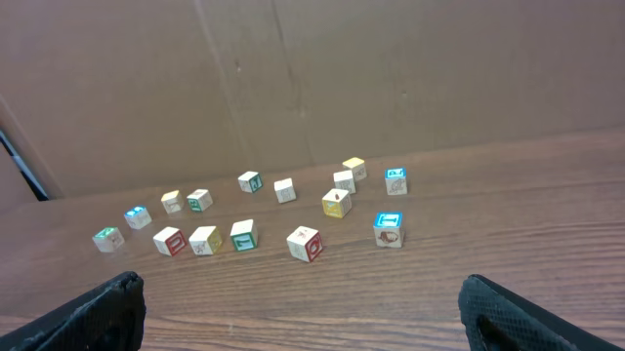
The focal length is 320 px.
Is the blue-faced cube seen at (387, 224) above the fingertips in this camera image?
Yes.

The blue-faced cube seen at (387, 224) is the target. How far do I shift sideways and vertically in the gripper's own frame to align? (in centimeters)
Right by 9.0cm and down by 13.9cm.

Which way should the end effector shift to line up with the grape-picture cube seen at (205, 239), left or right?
Left.

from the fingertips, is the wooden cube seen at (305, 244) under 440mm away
Yes.

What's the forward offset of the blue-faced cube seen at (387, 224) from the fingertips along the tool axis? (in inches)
9.6in.

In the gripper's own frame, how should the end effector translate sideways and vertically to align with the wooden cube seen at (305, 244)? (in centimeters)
Left by 0.7cm and down by 16.4cm.

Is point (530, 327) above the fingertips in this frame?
No.

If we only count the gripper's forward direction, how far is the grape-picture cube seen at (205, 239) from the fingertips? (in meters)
0.293m.

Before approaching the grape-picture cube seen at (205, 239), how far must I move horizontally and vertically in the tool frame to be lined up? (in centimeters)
Left by 14.8cm and down by 19.6cm.

